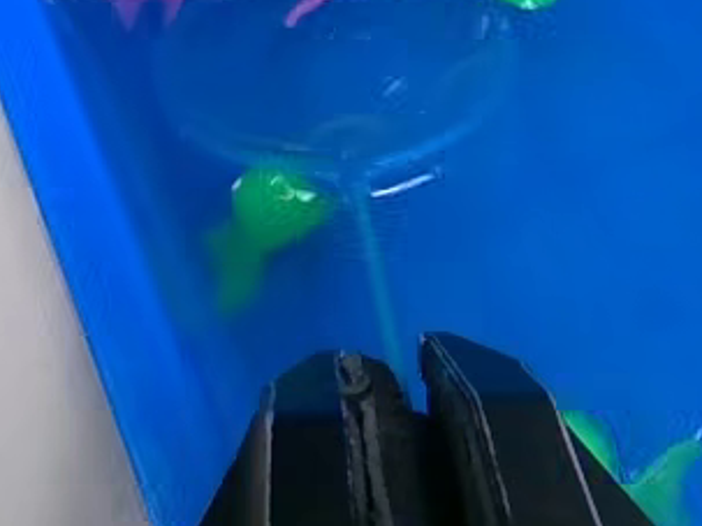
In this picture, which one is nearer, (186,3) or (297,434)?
(297,434)

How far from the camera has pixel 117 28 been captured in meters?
0.198

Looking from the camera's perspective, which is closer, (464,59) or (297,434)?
(297,434)

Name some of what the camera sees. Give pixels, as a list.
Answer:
- net (371, 269)

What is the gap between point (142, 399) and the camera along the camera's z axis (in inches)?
3.80

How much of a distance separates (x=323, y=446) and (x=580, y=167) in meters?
0.124

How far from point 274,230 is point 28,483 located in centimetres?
7.7

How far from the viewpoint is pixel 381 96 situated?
187mm

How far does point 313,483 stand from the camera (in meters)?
0.065

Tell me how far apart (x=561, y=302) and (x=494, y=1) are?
69 millimetres

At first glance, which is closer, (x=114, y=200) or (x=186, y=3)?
(x=114, y=200)

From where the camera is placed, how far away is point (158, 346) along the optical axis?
0.099 meters

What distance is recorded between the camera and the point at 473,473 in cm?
6.6

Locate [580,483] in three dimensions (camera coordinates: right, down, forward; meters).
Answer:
(0.017, 0.016, 0.066)

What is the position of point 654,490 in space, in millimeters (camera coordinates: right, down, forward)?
(51, 38, 152)

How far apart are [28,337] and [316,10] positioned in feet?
0.317

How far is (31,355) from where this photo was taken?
20.1 centimetres

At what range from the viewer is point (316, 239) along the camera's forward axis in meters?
0.175
